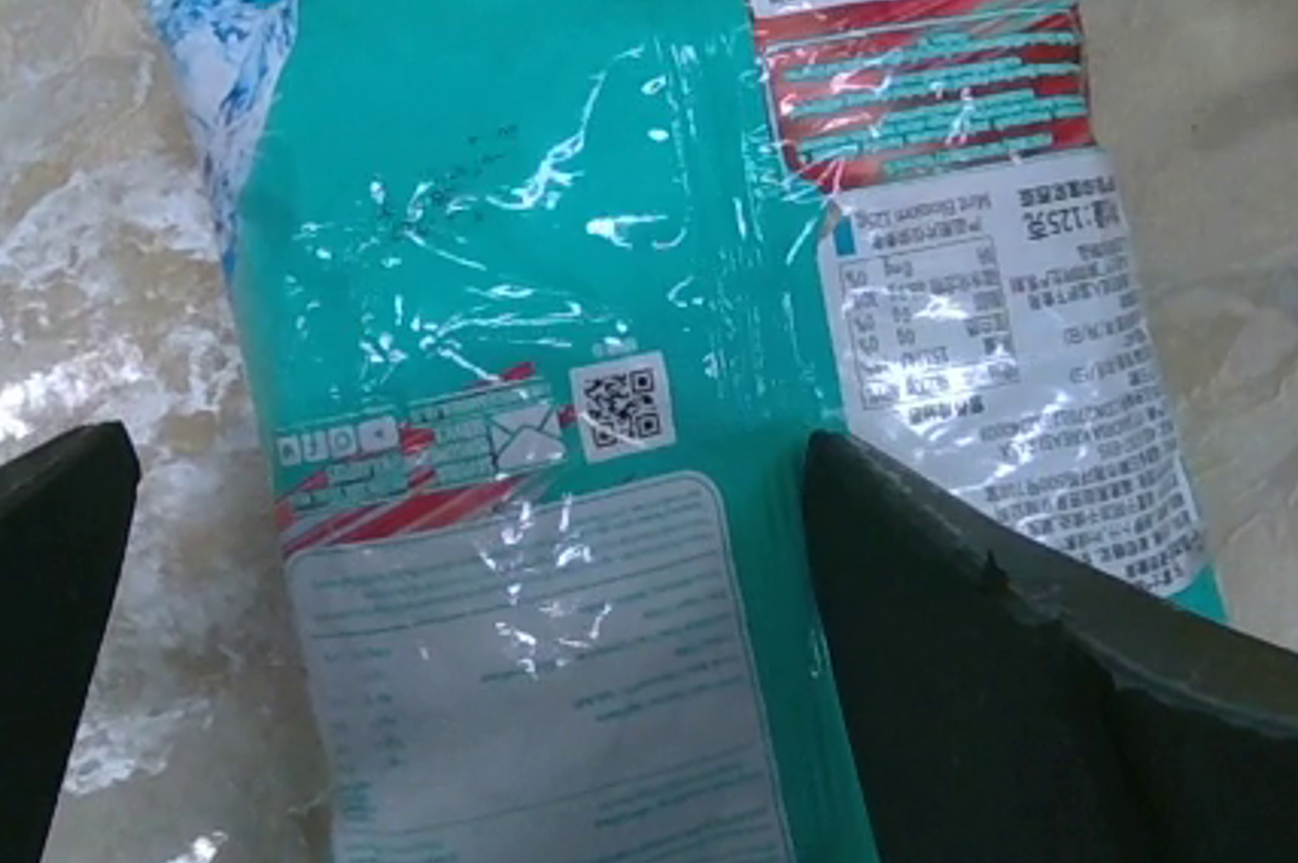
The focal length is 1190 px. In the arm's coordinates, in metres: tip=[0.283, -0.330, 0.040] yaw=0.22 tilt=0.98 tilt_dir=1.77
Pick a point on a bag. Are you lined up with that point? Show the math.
Bag: at (664, 168)
Spot straight below the gripper: (464, 463)
Error right in the image ~ 0.025 m
Error up in the image ~ 0.037 m
Image right, in the arm's axes = (cos(yaw), sin(yaw)) = (cos(0.22), sin(0.22)) = (0.976, 0.218)
Image up, in the arm's axes = (-sin(yaw), cos(yaw)) = (-0.218, 0.976)
Move = error right * image right + error up * image up = 0.025 * (0.976, 0.218) + 0.037 * (-0.218, 0.976) = (0.016, 0.042) m
Target = tip + move = (0.283, -0.330) + (0.016, 0.042) = (0.299, -0.288) m
Distance to move = sqrt(0.016**2 + 0.042**2) = 0.045 m
Lined up (within 0.02 m)? 0.045 >= 0.02, so no
